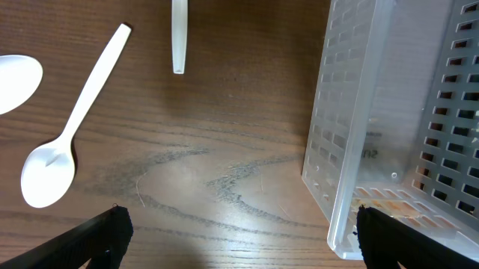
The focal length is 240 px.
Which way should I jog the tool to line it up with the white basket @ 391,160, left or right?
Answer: right
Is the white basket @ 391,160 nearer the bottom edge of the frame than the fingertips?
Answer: No.
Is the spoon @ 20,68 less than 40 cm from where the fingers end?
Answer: Yes.
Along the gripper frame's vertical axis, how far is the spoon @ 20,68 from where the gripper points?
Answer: It's 1.5 in up.
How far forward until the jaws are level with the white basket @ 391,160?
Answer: The white basket @ 391,160: 4.8 in.
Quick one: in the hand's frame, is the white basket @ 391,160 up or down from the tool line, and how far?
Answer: Move 1.9 in down.
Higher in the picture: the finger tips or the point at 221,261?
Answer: In the picture, the finger tips appear higher than the point at 221,261.
